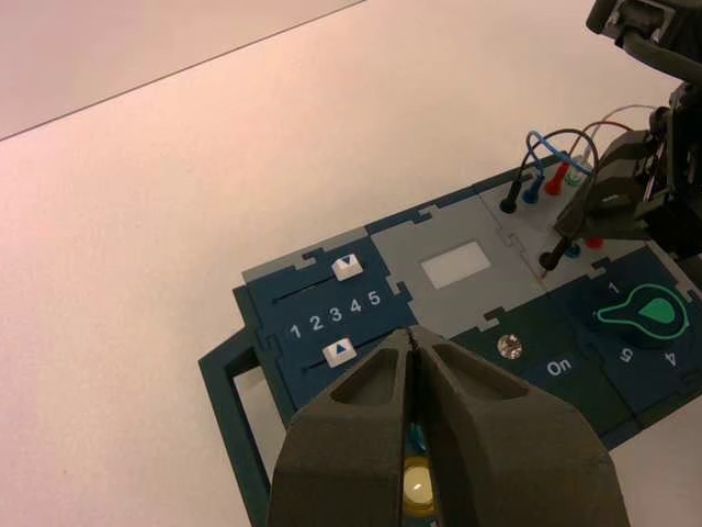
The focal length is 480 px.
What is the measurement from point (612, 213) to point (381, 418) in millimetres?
288

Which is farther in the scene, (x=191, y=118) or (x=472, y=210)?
(x=191, y=118)

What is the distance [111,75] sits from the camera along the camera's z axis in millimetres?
572

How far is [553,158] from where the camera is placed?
0.410 metres

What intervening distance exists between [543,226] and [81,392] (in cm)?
40.1

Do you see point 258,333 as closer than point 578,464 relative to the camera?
No

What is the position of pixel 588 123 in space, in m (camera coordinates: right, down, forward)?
(0.281, -0.166, 0.545)

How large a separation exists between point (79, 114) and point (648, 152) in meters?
0.570

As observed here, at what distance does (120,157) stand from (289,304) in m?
0.307

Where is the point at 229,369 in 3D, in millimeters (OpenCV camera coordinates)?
(-81, 72, 326)

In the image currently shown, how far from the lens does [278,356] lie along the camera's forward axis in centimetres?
32.4

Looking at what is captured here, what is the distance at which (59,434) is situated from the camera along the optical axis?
0.386 meters

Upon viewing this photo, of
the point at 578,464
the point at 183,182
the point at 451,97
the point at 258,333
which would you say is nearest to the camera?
the point at 578,464

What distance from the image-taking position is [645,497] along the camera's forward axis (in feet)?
1.166

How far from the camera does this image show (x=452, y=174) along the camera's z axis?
51.1cm

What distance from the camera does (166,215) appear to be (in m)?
0.486

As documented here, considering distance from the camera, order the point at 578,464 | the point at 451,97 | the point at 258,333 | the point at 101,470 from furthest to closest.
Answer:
the point at 451,97
the point at 101,470
the point at 258,333
the point at 578,464

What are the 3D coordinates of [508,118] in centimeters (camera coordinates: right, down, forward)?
(18.7, -17.2, 55.1)

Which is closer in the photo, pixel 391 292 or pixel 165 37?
pixel 391 292

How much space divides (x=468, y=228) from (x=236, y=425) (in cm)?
22.2

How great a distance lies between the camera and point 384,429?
0.078m

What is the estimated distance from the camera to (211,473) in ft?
1.215

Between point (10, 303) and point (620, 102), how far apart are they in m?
0.688
